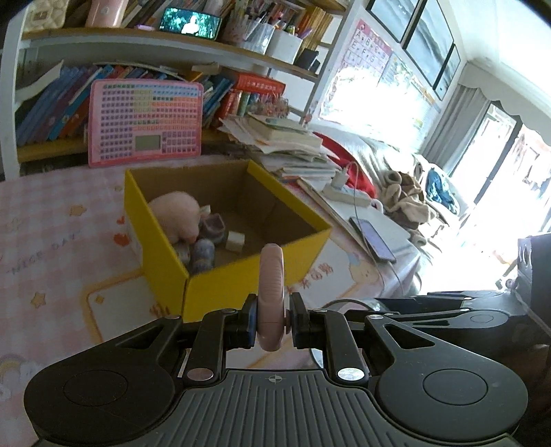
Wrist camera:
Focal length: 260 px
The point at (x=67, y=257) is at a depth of 11.6 in.
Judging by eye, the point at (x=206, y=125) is 30.0 in from the camera.
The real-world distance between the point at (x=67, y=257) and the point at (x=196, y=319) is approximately 9.1 in.
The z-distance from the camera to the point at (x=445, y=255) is 71.9 in.
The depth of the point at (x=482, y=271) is 92.5 in.
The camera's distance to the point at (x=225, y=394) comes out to 2.0 in.
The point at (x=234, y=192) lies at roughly 19.6 in from the camera.
